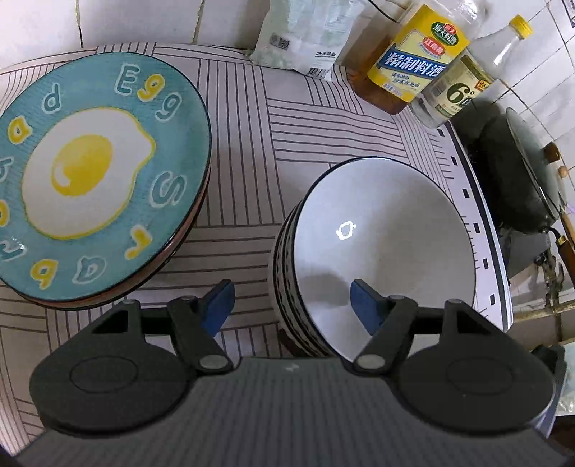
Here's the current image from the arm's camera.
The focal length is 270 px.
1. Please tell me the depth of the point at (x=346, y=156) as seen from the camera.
Approximately 278 mm.
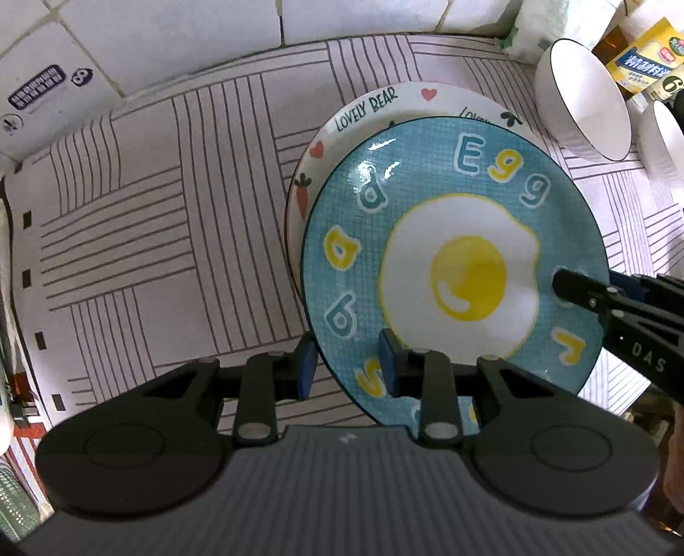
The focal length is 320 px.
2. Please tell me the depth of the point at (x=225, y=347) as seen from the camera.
Approximately 203 mm.
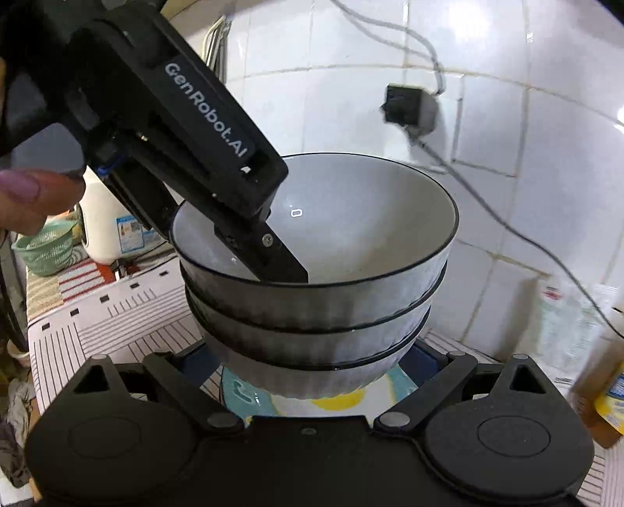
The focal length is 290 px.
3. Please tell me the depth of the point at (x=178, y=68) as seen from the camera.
Approximately 63 mm.
